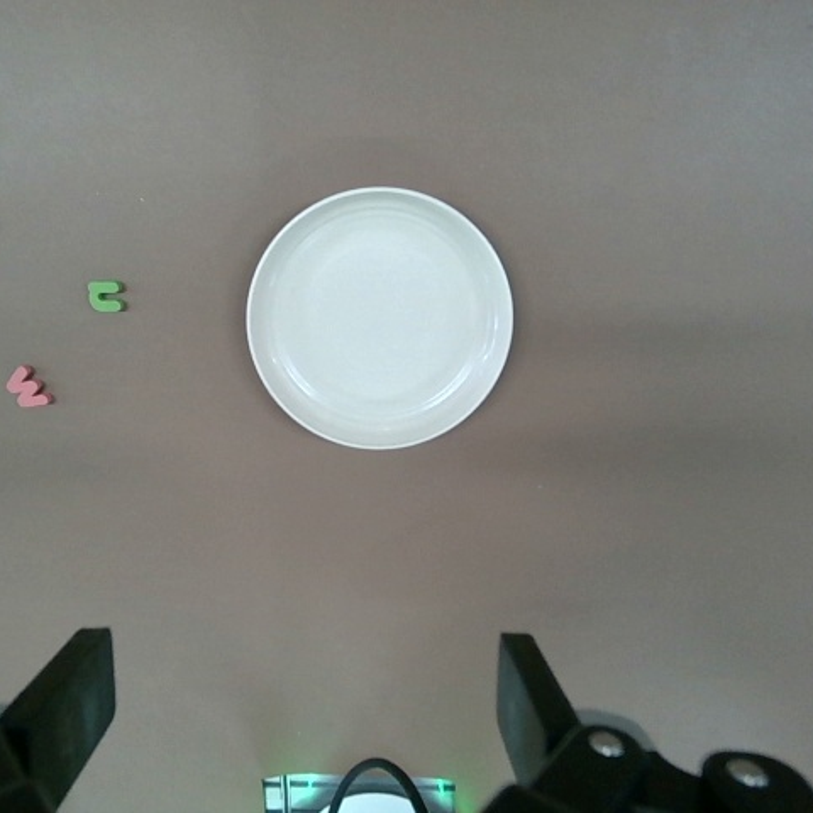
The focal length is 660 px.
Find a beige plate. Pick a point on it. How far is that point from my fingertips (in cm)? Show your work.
Where the fingertips would meet: pixel (311, 647), depth: about 16.4 cm
Beige plate: pixel (381, 317), depth: about 50.9 cm
Forward = object depth - fingertip depth = 50.9 - 16.4 = 34.5 cm
Right of the fingertips: about 3.2 cm
Down from the fingertips: about -13.1 cm
Distance = sqrt(forward^2 + right^2 + down^2) = sqrt(34.5^2 + 3.2^2 + (-13.1)^2) = 37.0 cm
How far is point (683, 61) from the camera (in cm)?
44.8
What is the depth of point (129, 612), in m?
0.610
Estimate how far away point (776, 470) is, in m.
0.543
